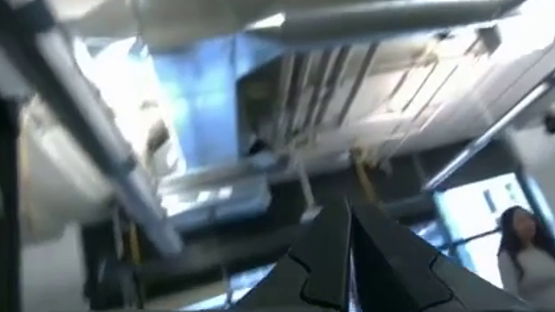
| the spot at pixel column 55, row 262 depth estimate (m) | 4.1 |
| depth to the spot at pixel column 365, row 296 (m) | 0.1 |
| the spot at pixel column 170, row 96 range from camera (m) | 2.5 |
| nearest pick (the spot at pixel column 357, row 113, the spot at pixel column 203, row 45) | spot at pixel column 203, row 45 |
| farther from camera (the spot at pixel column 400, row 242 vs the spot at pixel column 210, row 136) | spot at pixel column 210, row 136 |
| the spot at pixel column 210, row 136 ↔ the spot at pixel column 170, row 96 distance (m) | 0.6 |
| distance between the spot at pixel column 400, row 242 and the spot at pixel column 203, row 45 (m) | 2.1 |
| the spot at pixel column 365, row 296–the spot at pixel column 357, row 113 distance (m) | 4.0 |
